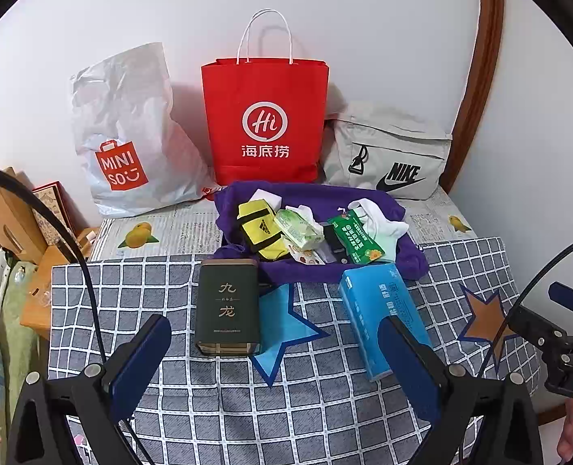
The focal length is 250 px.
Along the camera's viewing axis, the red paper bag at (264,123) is 44 cm out.
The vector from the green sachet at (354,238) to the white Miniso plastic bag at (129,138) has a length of 42 cm.
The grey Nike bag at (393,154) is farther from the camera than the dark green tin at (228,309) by 21 cm.
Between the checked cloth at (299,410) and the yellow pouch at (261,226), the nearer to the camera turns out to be the checked cloth.
